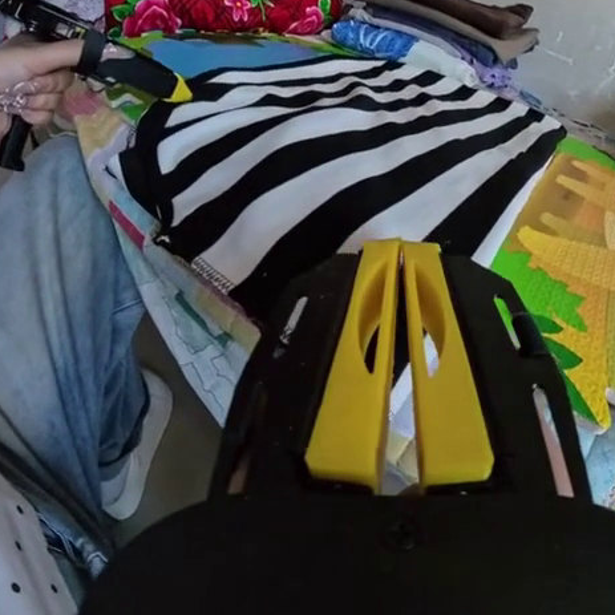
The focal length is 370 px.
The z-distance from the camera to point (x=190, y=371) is 466 millimeters.
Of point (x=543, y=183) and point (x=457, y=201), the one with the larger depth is point (x=543, y=183).
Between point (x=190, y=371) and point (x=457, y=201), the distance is 368 millimeters.
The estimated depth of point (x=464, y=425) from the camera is 65 millimeters.
